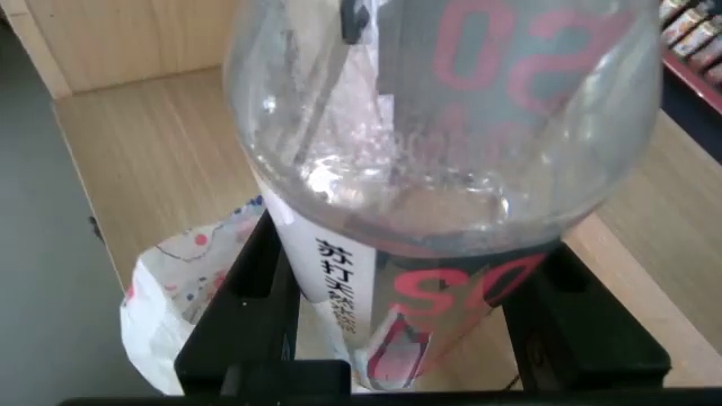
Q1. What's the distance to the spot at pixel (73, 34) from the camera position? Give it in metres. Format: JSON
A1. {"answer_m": 0.438}

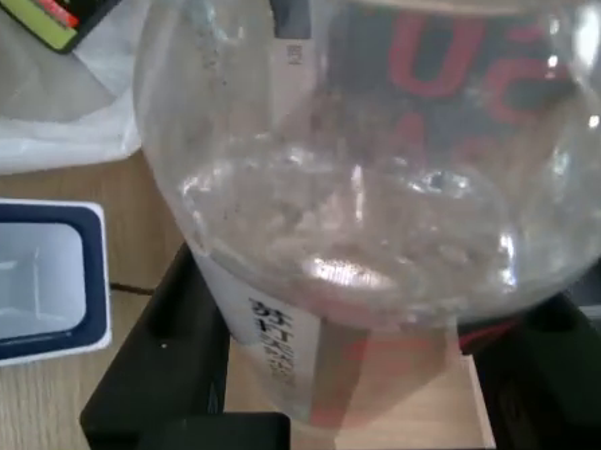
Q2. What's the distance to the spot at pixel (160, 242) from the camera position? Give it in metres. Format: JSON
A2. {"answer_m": 0.399}

